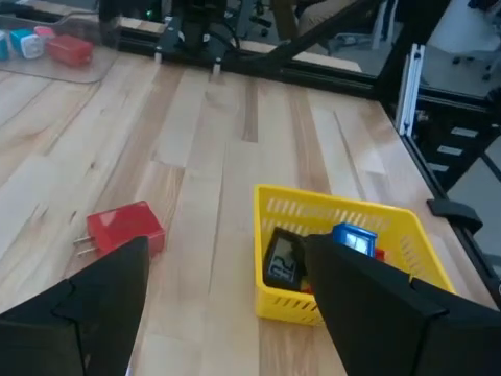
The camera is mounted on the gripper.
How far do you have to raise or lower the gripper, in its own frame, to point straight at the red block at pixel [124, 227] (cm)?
The gripper should go 7.3 cm down.
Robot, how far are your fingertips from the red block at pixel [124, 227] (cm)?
I'd put it at 19.8 cm.
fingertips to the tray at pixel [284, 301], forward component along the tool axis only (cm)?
Approximately 10.4 cm.
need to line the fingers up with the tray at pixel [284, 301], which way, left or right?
Right!
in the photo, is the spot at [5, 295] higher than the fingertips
No.
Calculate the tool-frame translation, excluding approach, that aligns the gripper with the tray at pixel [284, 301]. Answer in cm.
It's 4.9 cm right and 10.1 cm down.
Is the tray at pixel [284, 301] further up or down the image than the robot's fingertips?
In the image, the tray at pixel [284, 301] appears further down.
